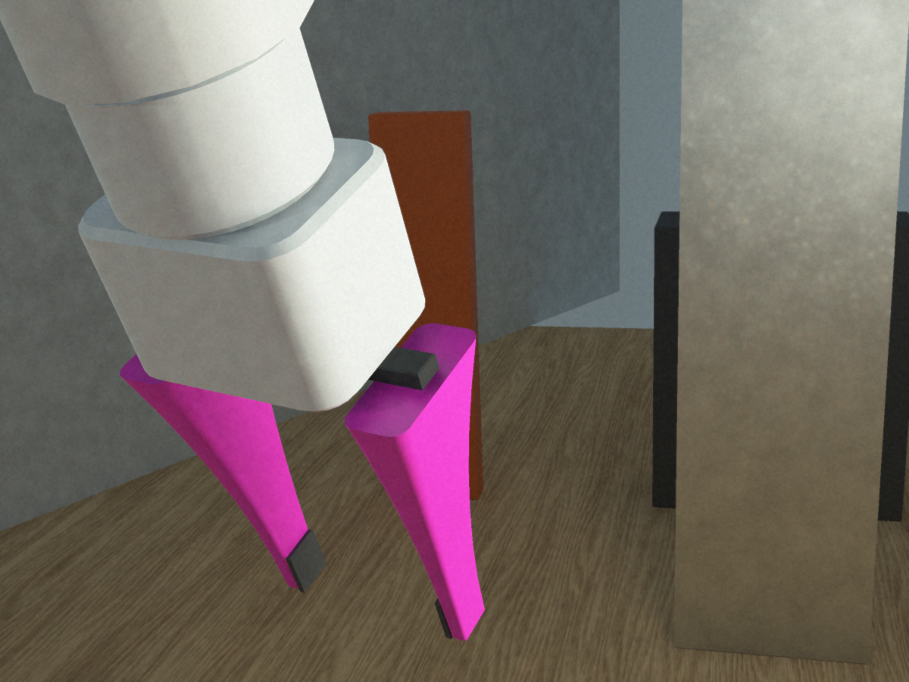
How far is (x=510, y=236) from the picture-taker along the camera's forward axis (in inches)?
166.98

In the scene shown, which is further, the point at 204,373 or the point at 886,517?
the point at 886,517

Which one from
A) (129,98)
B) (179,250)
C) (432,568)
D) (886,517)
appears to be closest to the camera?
(129,98)

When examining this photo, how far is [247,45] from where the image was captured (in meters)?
0.250

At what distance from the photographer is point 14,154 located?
2639mm

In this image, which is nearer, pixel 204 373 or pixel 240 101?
pixel 240 101

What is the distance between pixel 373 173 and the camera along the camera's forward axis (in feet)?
0.958

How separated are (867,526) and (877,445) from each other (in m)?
0.146

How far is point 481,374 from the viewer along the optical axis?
3.821 metres

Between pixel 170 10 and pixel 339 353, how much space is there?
9.3cm

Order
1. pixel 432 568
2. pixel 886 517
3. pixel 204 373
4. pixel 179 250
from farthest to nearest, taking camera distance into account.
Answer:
1. pixel 886 517
2. pixel 432 568
3. pixel 204 373
4. pixel 179 250

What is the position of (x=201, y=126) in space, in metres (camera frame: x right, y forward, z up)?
(-0.057, 0.259, 0.048)

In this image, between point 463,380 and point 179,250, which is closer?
point 179,250

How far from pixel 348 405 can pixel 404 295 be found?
326.5 cm

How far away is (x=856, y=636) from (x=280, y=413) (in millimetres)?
1881

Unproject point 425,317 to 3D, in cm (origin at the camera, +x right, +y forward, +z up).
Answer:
(-6.8, 271.0, 5.6)

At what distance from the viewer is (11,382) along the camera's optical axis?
2709 millimetres

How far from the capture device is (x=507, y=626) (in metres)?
2.212

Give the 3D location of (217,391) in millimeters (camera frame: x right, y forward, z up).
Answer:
(-64, 312, -14)

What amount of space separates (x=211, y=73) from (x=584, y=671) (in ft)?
6.339

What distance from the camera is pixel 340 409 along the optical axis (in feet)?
11.560

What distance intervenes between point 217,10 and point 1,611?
235.8 cm

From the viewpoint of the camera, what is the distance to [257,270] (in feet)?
0.891
